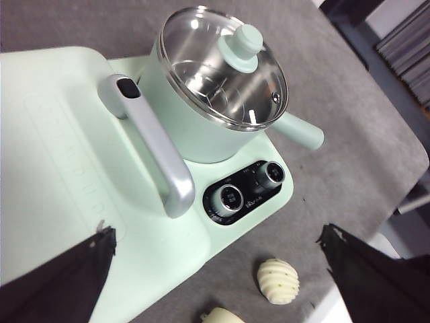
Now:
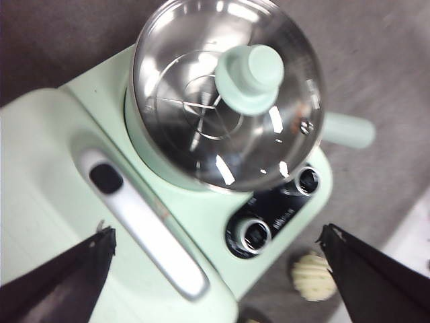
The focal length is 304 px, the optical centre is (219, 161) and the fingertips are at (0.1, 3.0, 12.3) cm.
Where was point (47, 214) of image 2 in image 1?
[67, 117]
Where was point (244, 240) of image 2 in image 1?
[220, 199]
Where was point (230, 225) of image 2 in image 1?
[208, 192]
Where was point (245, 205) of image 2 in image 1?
[221, 181]
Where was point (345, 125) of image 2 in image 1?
[299, 125]
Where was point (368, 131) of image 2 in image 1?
[318, 134]
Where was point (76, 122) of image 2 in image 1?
[105, 70]
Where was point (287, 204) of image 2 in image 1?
[257, 193]
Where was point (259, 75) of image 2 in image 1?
[249, 36]
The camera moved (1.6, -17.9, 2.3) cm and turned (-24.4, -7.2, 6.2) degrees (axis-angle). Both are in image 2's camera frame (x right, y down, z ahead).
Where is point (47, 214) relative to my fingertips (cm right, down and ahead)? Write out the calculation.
Match in image 1: (67, 117)
Lens distortion: small
Corrected for the turn = (67, 117) rotated by (24.4, 7.2, -6.2) degrees = (82, -8)
Parallax in y = -8 - 214 = -222 px
Pixels from centre = -8 - 161 = -169 px
Depth = (focal length · move down - pixels from centre · move ahead) / parallax = (304 · (-17.9) - (-169) · 2.3) / (-222) = (-5441.6 - (-388.7)) / (-222) = -5052.9 / (-222) = 22.8 cm
Right of the camera = (x - centre x) · depth / focal length = (47 - 219) · 22.8 / 304 = -12.9 cm
Down from the camera = (y - centre y) · depth / focal length = (214 - 161) · 22.8 / 304 = 4.0 cm
From the fingertips = (right, down, depth) - fingertips = (-12.9, 4.0, 22.8) - (0.1, 3.0, 12.3) = (-13.0, 1.0, 10.5) cm
If I closed now, would that point be between the fingertips? no
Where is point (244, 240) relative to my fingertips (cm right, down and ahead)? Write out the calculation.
Match in image 1: (220, 199)
Lens distortion: small
Corrected for the turn = (220, 199) rotated by (24.4, 7.2, -6.2) degrees = (257, 64)
Parallax in y = 64 - 240 = -176 px
Pixels from centre = 64 - 161 = -97 px
Depth = (focal length · move down - pixels from centre · move ahead) / parallax = (304 · (-17.9) - (-97) · 2.3) / (-176) = (-5441.6 - (-223.1)) / (-176) = -5218.5 / (-176) = 29.7 cm
Right of the camera = (x - centre x) · depth / focal length = (244 - 219) · 29.7 / 304 = 2.4 cm
Down from the camera = (y - centre y) · depth / focal length = (240 - 161) · 29.7 / 304 = 7.7 cm
From the fingertips = (right, down, depth) - fingertips = (2.4, 7.7, 29.7) - (0.1, 3.0, 12.3) = (2.3, 4.7, 17.4) cm
If I closed now, would that point be between the fingertips? no
